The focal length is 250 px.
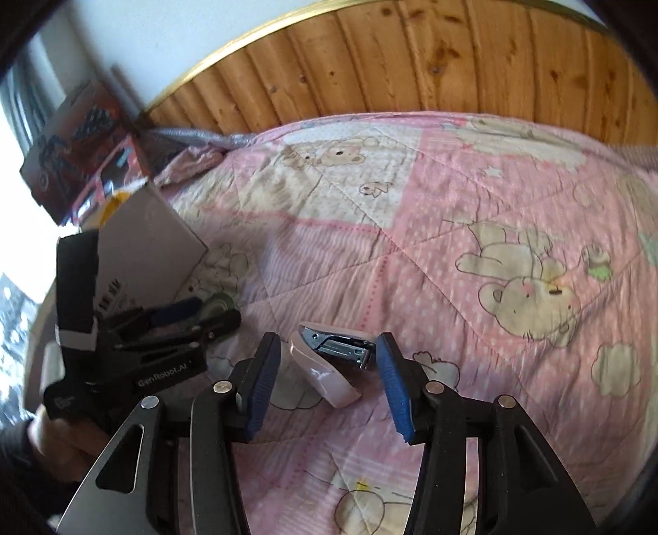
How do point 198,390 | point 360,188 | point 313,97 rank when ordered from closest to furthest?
point 198,390 → point 360,188 → point 313,97

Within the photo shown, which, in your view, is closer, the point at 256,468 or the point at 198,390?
the point at 256,468

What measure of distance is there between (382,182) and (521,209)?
0.151 m

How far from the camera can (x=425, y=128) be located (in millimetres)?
304

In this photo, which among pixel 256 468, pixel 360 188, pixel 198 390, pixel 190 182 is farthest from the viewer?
pixel 190 182

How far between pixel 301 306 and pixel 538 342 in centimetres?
17.8

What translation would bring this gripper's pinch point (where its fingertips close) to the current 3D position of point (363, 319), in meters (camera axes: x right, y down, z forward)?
(0.025, -0.003, 0.045)

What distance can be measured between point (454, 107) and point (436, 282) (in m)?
0.299

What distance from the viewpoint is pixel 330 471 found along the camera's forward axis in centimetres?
11.9

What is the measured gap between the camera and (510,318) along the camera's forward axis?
5.31 inches

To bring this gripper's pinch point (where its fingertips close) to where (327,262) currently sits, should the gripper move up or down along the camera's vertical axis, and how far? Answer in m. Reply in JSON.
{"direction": "up", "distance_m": 0.045}

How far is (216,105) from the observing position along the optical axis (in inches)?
17.27

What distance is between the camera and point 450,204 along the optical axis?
0.211 m

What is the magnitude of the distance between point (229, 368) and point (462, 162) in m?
0.317

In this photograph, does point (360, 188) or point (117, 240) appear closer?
point (117, 240)

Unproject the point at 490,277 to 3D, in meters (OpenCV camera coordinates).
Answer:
(0.121, 0.003, 0.159)

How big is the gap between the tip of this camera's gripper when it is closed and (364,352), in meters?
0.029

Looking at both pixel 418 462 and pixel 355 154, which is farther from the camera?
pixel 355 154

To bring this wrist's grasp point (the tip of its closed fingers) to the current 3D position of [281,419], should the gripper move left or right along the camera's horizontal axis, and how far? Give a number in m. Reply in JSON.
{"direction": "left", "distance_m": 0.031}

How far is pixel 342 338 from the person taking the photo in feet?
0.506

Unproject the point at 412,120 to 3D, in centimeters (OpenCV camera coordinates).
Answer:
(12.8, -22.5, 31.1)

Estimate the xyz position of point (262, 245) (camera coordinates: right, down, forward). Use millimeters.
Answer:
(-65, -28, 259)

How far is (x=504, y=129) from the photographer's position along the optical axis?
0.813ft

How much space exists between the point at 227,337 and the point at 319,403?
10.2 centimetres

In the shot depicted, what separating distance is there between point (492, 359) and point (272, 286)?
0.598ft

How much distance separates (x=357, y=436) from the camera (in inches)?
5.06

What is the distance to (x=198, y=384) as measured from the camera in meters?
0.183
